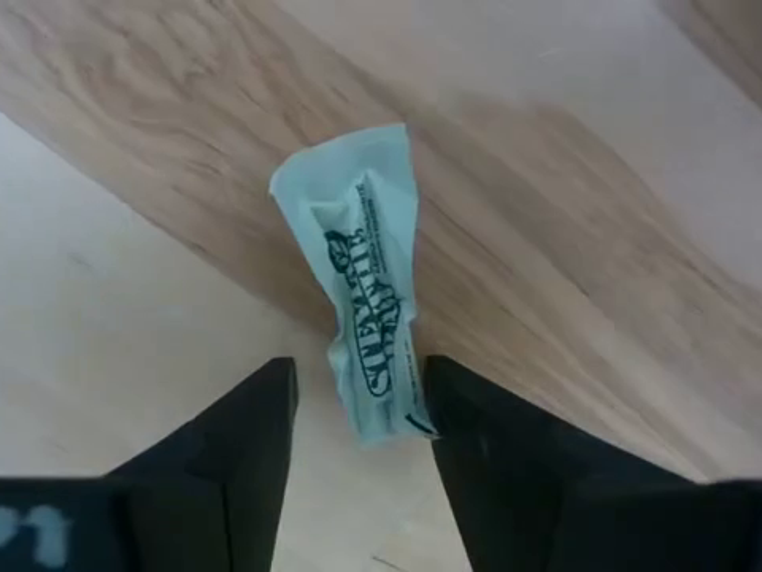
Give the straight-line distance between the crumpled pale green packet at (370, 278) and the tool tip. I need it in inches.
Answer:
1.0 in.
